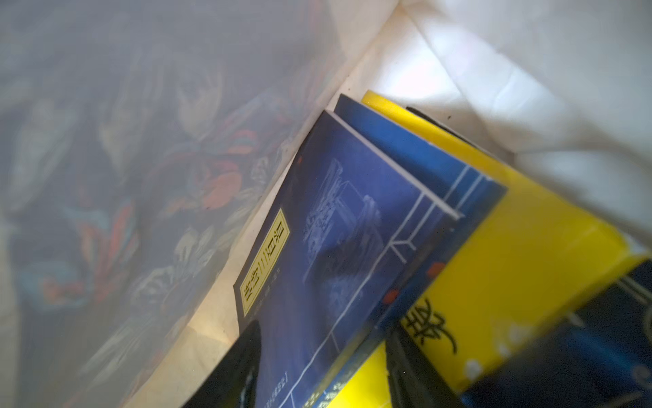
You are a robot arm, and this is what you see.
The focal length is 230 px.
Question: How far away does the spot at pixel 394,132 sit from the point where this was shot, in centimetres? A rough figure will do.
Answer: Depth: 10 cm.

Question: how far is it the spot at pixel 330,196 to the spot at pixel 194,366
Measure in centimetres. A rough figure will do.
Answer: It comes to 18 cm.

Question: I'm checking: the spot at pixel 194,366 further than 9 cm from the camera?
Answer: Yes.

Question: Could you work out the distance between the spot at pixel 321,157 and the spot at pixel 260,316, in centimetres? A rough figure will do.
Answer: It's about 10 cm.

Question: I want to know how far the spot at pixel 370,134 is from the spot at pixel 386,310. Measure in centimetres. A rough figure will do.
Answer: 7 cm

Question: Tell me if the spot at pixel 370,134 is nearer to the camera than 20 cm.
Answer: Yes.

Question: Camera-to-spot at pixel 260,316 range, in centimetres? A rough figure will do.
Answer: Roughly 14 cm.

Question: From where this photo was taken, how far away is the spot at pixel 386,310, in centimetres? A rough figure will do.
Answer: It's about 8 cm away.

